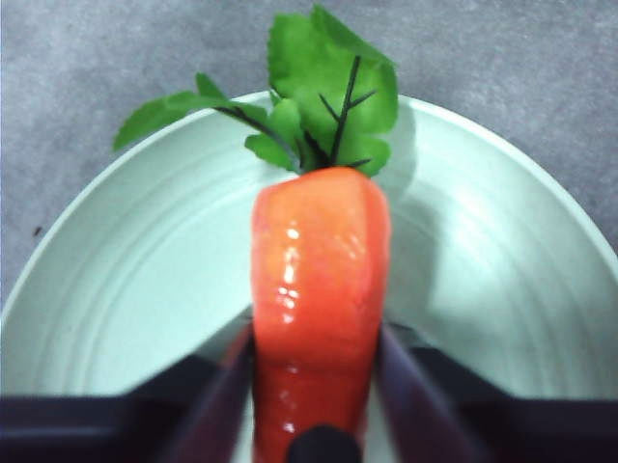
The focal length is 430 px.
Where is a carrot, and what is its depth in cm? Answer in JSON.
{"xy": [321, 226], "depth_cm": 10.7}
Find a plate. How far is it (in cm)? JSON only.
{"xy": [505, 272], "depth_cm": 14.0}
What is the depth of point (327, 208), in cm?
10.8
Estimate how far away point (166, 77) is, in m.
0.211
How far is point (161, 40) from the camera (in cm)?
22.1
